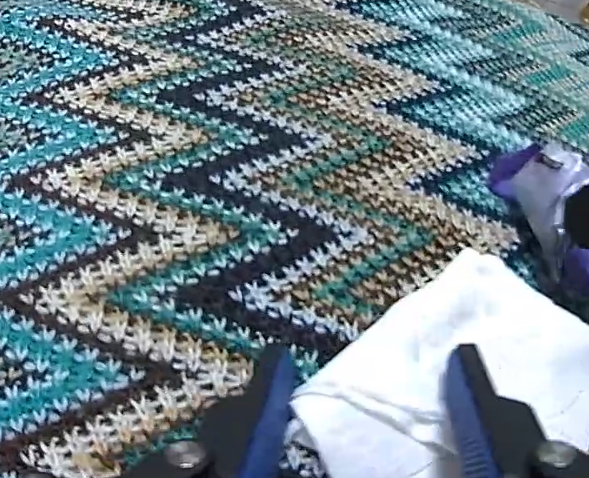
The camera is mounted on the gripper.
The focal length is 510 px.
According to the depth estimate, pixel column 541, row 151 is 160mm from the camera.
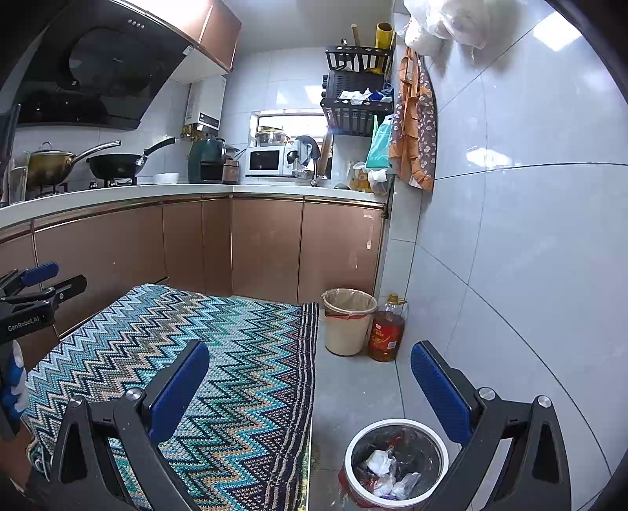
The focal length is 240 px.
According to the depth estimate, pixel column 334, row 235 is 1327mm from the camera.
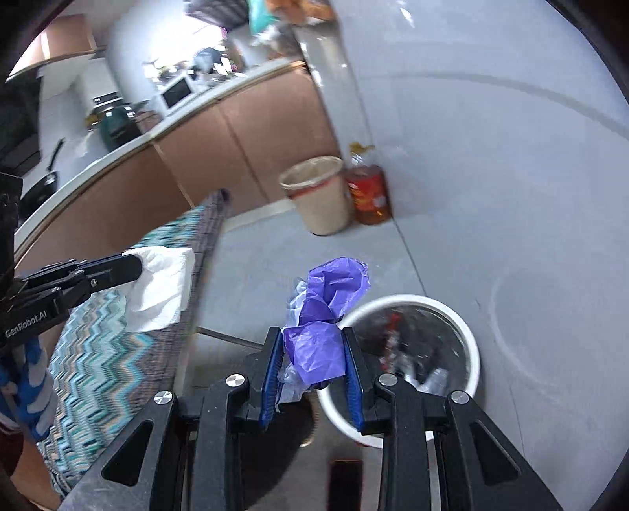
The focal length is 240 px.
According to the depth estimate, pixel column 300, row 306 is 111mm from the camera.
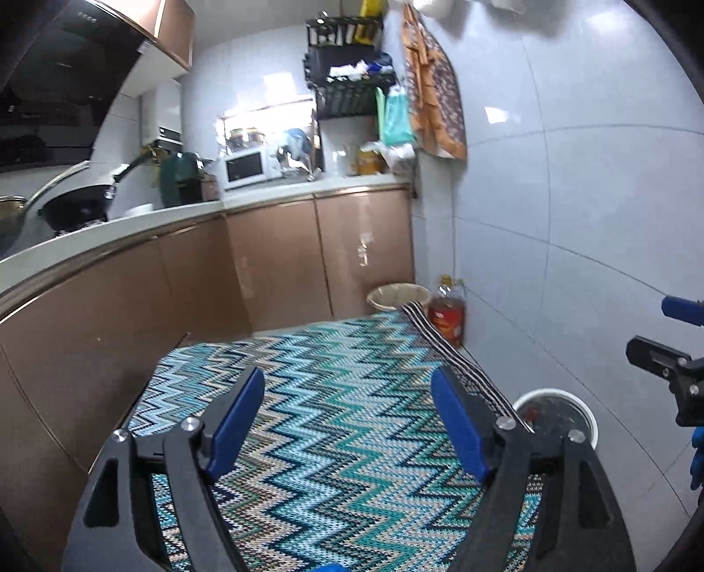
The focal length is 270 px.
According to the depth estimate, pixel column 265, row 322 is 1406mm from the camera.
